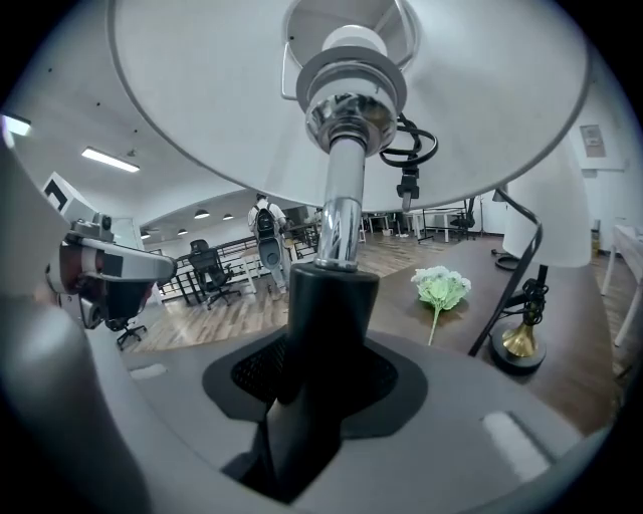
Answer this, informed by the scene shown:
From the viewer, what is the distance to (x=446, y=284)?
1.159 ft

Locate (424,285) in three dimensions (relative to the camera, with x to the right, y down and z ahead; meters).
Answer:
(0.313, 0.096, 0.406)

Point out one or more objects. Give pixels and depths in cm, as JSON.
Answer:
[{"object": "pale green flower", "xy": [439, 289], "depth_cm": 35.3}]

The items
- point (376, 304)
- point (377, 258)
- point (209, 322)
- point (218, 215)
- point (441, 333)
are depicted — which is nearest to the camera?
point (441, 333)

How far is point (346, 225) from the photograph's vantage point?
0.205 feet

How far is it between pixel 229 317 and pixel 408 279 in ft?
7.369

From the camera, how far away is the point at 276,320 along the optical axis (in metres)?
1.673

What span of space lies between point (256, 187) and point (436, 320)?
0.459m

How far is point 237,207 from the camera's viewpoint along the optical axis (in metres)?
4.519

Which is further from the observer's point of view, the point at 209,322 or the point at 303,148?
the point at 209,322

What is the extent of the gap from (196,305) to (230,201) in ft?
11.256

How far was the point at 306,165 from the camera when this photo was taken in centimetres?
13.8

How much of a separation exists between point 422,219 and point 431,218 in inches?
10.17

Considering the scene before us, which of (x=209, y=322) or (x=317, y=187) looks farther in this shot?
(x=209, y=322)

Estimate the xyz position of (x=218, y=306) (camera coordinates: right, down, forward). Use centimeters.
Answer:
(-175.7, 90.1, 223.6)

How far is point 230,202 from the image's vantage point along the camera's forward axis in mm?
4397

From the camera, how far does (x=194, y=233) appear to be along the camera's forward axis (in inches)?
170.97

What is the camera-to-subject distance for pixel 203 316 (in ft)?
6.440
